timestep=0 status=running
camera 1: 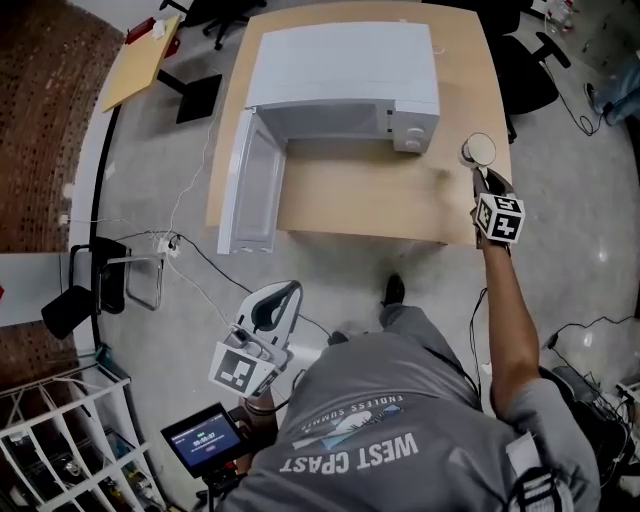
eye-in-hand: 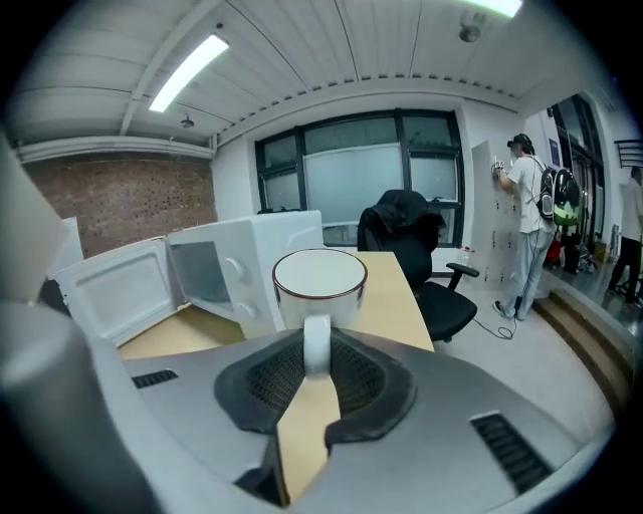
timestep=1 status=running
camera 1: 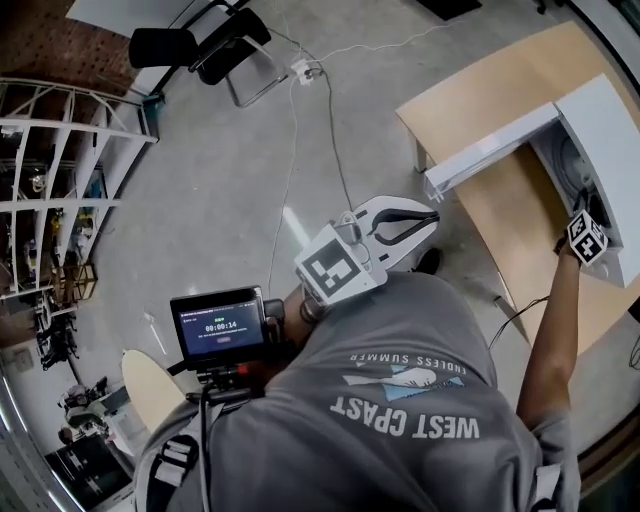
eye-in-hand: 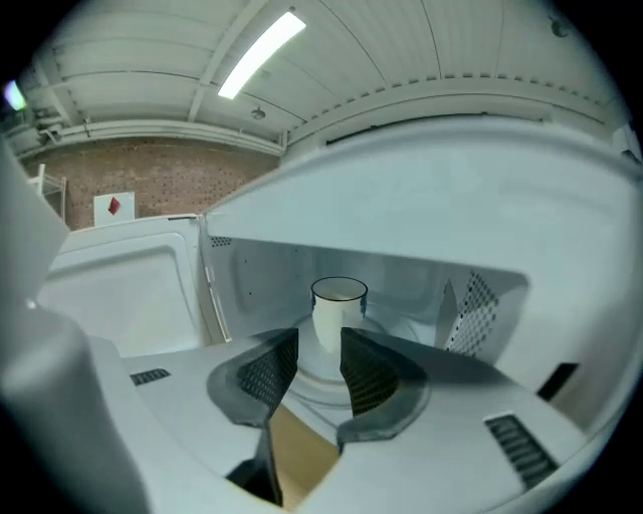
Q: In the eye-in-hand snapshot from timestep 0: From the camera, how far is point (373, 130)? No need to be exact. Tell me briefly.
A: It's about 7 ft away.
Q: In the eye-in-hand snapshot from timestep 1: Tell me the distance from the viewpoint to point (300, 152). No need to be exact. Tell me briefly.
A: 9 ft from the camera.
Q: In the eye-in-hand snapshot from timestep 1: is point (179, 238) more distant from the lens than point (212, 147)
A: Nope.
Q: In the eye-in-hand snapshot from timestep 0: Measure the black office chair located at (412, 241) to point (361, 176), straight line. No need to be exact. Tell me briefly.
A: Around 6 ft, point to point.
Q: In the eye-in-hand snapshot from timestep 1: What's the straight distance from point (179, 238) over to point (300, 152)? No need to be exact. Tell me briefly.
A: 11 ft or so.
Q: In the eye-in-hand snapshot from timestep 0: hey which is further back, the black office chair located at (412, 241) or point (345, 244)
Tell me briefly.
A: Point (345, 244) is the more distant one.
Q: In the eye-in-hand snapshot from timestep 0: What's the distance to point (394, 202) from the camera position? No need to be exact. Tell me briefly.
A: Its depth is about 3 ft.
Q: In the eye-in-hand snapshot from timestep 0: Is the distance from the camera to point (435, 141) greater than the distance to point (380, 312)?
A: Yep.
